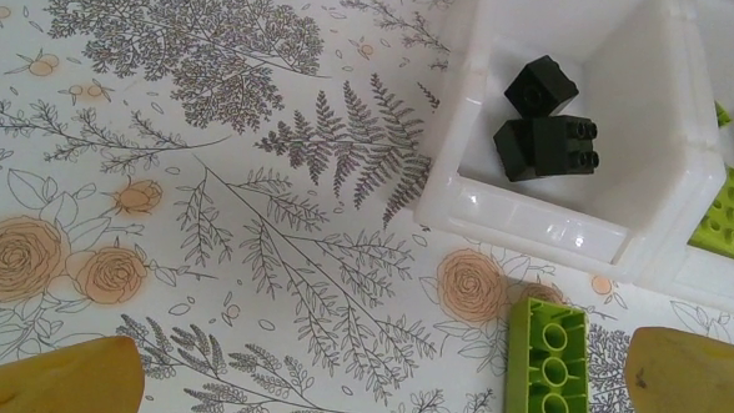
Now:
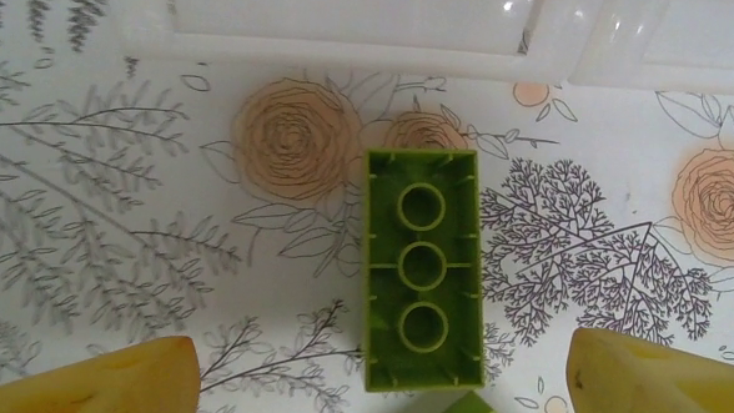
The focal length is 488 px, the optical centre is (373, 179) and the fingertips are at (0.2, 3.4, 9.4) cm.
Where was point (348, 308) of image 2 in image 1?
[495, 396]
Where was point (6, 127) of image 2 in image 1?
[313, 242]
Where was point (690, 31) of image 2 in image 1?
[698, 270]
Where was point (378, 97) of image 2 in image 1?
[518, 271]
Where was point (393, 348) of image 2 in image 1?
out of view
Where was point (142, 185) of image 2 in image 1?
[384, 293]
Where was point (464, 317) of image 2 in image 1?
[576, 409]
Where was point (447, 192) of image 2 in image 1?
[565, 333]
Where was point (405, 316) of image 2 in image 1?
[545, 399]
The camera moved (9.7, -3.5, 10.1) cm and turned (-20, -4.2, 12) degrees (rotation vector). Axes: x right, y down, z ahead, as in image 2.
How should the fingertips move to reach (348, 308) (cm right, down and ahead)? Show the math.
Same point in image 1: (495, 396)
Lens distortion: small
Without the rotation = (495, 396) rotated by (20, 4.2, -12) degrees = (546, 185)
Disparity in x = 546 - 348 = 198 px
Pixels from centre = 546 - 373 = 173 px
Depth = (focal length · move right - pixels from centre · move ahead) / disparity = (488 · 9.7 - 173 · 10.1) / 198 = (4733.6 - 1747.3) / 198 = 2986.3 / 198 = 15.1 cm
Right of the camera = (x - centre x) · depth / focal length = (348 - 373) · 15.1 / 488 = -0.8 cm
Down from the camera = (y - centre y) · depth / focal length = (308 - 179) · 15.1 / 488 = 4.0 cm
Offset = (right, down, depth) - fingertips = (-0.8, 4.0, 15.1) - (0.2, 3.4, 9.4) = (-1.0, 0.6, 5.7) cm
Would the fingertips close on that exact spot? no
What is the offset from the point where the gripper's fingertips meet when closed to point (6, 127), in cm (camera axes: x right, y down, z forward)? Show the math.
Same point in image 1: (313, 242)
Lens distortion: small
Without the rotation = (313, 242) rotated by (20, 4.2, -12) degrees = (345, 78)
Disparity in x = 345 - 6 = 339 px
Pixels from centre = 345 - 373 = -28 px
Depth = (focal length · move right - pixels from centre · move ahead) / disparity = (488 · 9.7 - (-28) · 10.1) / 339 = (4733.6 - (-282.8)) / 339 = 5016.4 / 339 = 14.8 cm
Right of the camera ≈ -11.3 cm
Down from the camera ≈ -1.6 cm
Offset = (right, down, depth) - fingertips = (-11.3, -1.6, 14.8) - (0.2, 3.4, 9.4) = (-11.5, -5.0, 5.4) cm
Would the fingertips close on that exact spot? no
